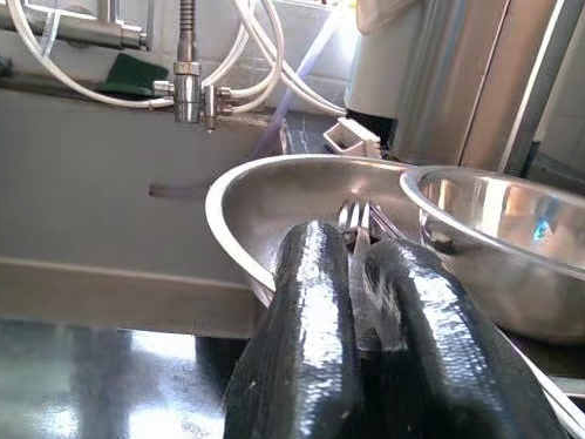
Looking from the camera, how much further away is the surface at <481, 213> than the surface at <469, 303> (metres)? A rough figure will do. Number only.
0.16
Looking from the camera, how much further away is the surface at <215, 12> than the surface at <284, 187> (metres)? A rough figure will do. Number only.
0.32
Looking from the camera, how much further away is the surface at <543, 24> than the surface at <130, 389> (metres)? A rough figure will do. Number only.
0.23
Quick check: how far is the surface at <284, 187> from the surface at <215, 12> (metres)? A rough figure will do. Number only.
0.40
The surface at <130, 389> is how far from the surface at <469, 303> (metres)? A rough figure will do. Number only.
0.09
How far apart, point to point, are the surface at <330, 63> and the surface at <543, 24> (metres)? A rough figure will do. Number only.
0.26
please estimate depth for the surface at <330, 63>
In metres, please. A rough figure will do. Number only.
0.56
